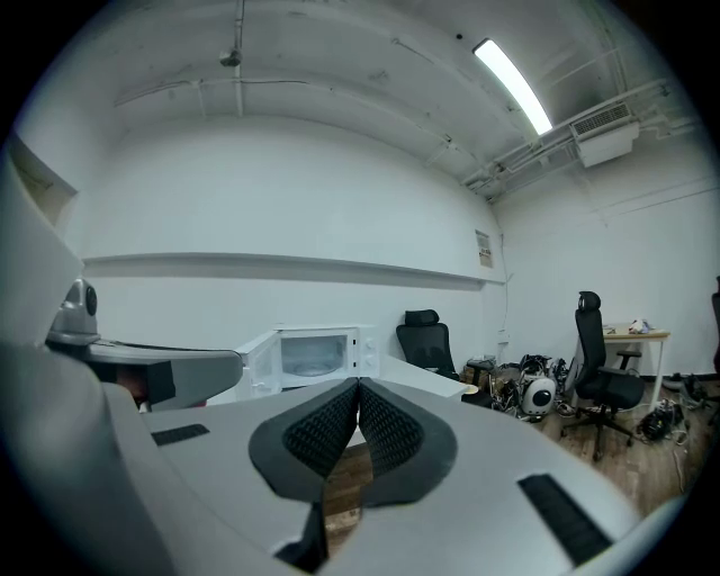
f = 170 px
The camera's distance to pixel <359, 199> comes out to 4.6 ft.
The distance separating pixel <455, 144> and pixel <269, 257> is roughly 7.6 ft.
The range from the camera to pixel <269, 257> is 3.8 ft.
Looking through the camera, pixel <395, 237> is about 5.0 ft away.
As for pixel <268, 244> and pixel <470, 278>, the farther away is pixel <470, 278>.
The straight-line distance between pixel <389, 187> and pixel <395, 237> is 1.9 ft.
